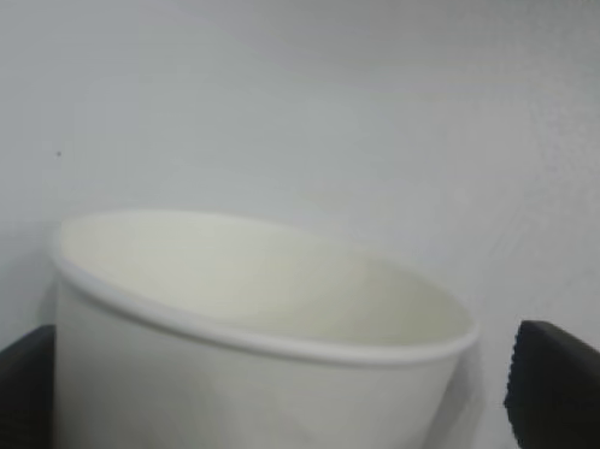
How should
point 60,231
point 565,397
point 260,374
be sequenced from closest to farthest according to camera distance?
1. point 260,374
2. point 565,397
3. point 60,231

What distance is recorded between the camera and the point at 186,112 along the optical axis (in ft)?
0.450

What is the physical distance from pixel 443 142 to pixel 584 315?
0.162 feet

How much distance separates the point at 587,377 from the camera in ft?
0.318

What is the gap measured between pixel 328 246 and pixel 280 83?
3.7 cm

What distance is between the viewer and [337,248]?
5.46 inches

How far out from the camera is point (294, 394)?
8.1 centimetres

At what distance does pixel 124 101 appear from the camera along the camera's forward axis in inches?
5.40

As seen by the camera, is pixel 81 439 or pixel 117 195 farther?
pixel 117 195

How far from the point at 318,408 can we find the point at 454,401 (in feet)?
0.220

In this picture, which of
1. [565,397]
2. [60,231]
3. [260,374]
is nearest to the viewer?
[260,374]

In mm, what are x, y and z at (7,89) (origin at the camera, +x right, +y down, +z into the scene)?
(-64, -30, 137)

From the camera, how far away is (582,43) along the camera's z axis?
136 mm

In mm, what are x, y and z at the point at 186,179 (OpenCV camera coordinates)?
(-25, -10, 138)

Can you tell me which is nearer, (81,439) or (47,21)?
(81,439)

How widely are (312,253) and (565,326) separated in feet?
0.192

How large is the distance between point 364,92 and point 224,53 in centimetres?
3.2

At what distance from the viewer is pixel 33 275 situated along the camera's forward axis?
139 millimetres

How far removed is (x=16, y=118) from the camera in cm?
13.8

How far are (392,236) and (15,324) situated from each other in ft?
0.283

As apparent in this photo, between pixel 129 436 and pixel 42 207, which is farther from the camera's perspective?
pixel 42 207

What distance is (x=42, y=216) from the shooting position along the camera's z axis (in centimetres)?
13.8

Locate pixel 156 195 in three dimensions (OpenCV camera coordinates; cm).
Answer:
(-3.2, -0.6, 13.8)
